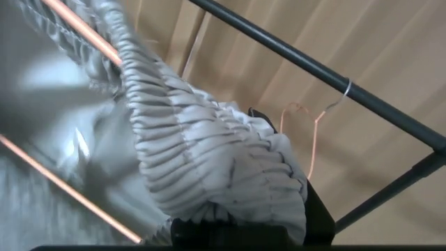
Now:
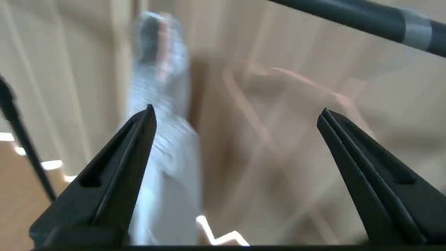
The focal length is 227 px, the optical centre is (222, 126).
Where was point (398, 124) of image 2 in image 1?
[362, 157]
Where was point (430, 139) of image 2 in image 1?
[384, 175]
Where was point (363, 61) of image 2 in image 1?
[341, 103]
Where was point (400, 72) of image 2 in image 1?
[365, 117]
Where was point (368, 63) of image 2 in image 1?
[344, 105]
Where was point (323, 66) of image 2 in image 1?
[312, 101]
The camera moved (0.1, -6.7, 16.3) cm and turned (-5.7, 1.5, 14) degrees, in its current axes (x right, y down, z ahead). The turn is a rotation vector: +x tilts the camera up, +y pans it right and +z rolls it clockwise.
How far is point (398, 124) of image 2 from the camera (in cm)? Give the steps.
Match in image 1: (362, 157)
Lens distortion: small
Corrected for the turn = (362, 157) rotated by (5.7, -1.5, -14) degrees = (354, 101)
Disparity in x = 354 - 398 = -44 px
Pixels from centre = 354 - 222 = 132 px
Depth = (focal length * move right - pixels from centre * move ahead) / disparity = (227 * 0.1 - 132 * 16.3) / (-44) = (22.7 - 2151.6) / (-44) = -2128.9 / (-44) = 48.4 cm
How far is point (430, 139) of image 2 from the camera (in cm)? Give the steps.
Match in image 1: (384, 175)
Lens distortion: small
Corrected for the turn = (384, 175) rotated by (5.7, -1.5, -14) degrees = (378, 113)
Disparity in x = 378 - 430 = -52 px
Pixels from centre = 378 - 222 = 156 px
Depth = (focal length * move right - pixels from centre * move ahead) / disparity = (227 * 0.1 - 156 * 16.3) / (-52) = (22.7 - 2542.8) / (-52) = -2520.1 / (-52) = 48.5 cm
